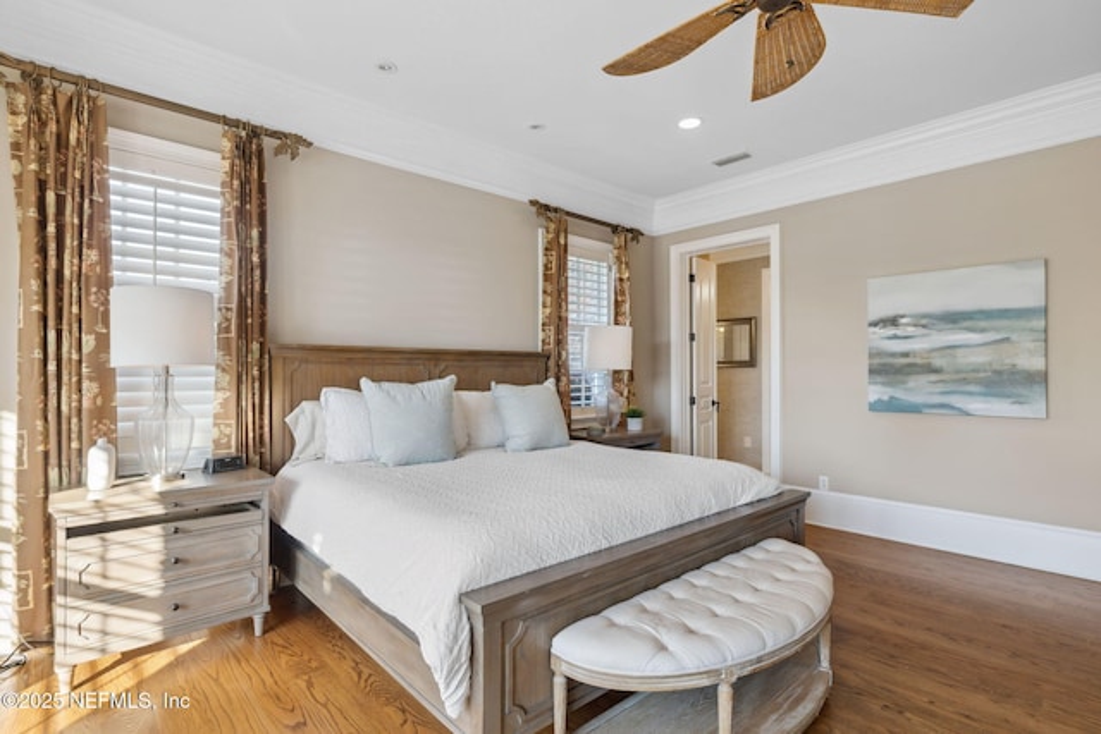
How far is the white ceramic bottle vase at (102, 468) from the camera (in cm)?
238.4
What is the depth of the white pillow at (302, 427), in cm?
311.3
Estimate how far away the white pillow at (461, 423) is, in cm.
344.5
